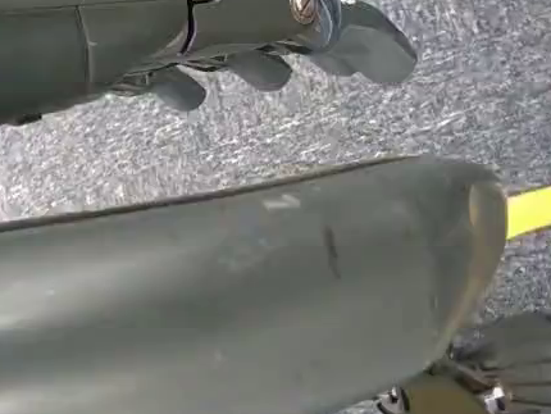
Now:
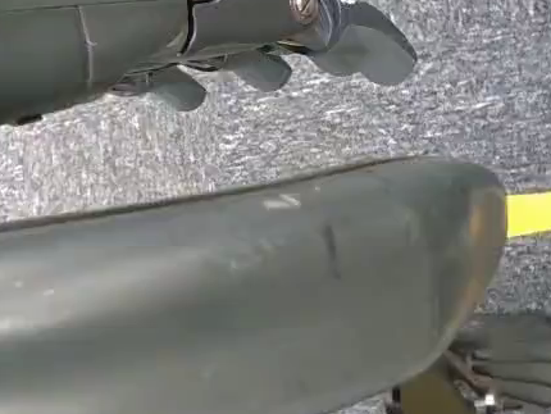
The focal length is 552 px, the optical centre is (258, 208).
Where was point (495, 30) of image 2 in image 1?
[445, 51]
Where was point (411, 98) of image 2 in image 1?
[379, 126]
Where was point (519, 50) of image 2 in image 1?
[471, 66]
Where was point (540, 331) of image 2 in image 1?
[542, 331]
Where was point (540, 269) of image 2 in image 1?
[531, 270]
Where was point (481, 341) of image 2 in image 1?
[487, 350]
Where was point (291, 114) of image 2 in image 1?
[268, 159]
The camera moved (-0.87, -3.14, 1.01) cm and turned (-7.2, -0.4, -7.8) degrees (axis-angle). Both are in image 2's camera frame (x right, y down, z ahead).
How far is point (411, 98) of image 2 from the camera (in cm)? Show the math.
Match in image 1: (379, 126)
Lens distortion: small
Corrected for the turn = (379, 126) rotated by (7.2, 0.4, 7.8) degrees = (401, 72)
Shift in y = 72 - 98 = -26 px
Pixels from centre = 72 - 208 = -136 px
Depth = (focal length · move down - pixels from centre · move ahead) / shift = (552 · (-3.14) - (-136) · 1.01) / (-26) = (-1733.28 - (-137.36)) / (-26) = -1595.92 / (-26) = 61.4 cm
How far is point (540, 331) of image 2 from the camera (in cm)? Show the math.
Match in image 1: (542, 331)
Lens distortion: small
Corrected for the turn = (542, 331) rotated by (7.2, 0.4, 7.8) degrees = (526, 297)
Shift in y = 297 - 331 = -34 px
Pixels from centre = 297 - 208 = 89 px
Depth = (focal length · move down - pixels from centre · move ahead) / shift = (552 · (-3.14) - 89 · 1.01) / (-34) = (-1733.28 - 89.89) / (-34) = -1823.17 / (-34) = 53.6 cm
